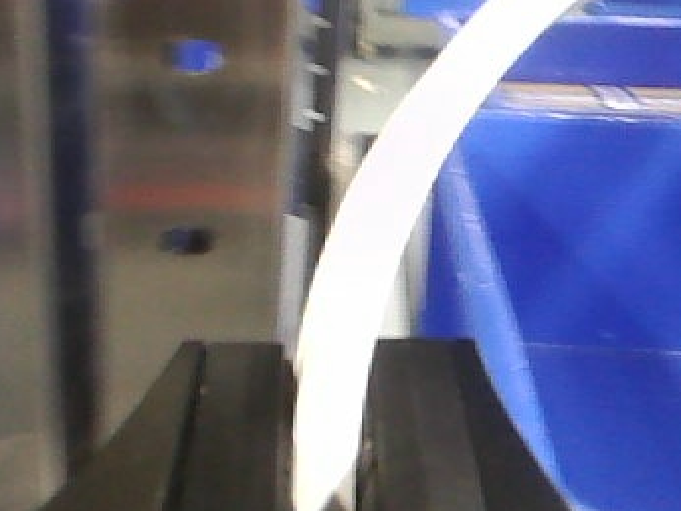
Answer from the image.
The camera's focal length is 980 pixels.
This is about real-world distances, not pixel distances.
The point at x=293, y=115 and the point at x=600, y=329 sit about 0.53 metres from each other.
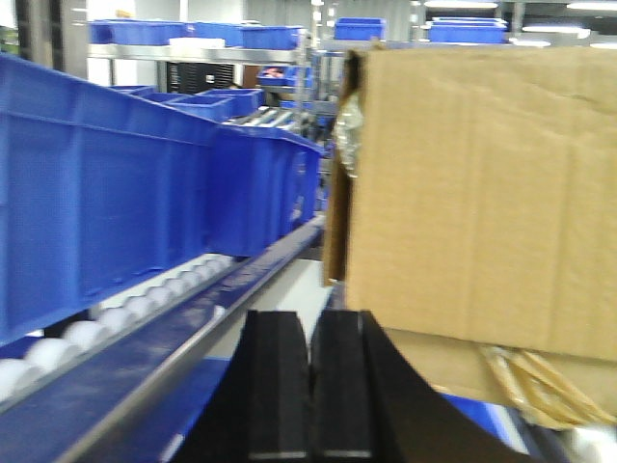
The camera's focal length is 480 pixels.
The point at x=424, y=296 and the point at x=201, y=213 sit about 0.34 metres from each other.
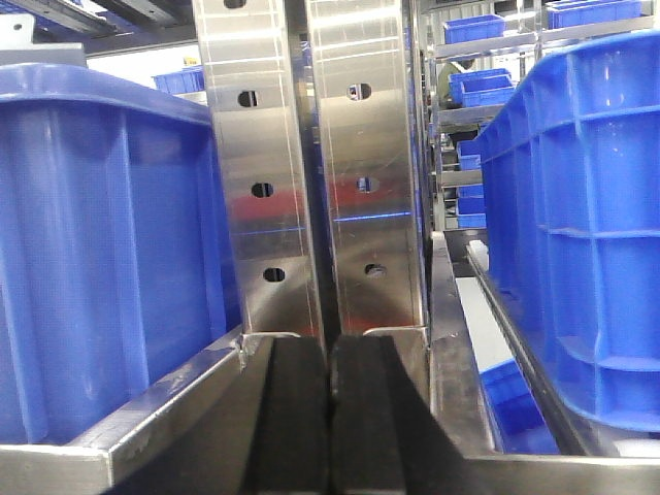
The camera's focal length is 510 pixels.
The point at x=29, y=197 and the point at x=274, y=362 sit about 0.17 metres from each other.
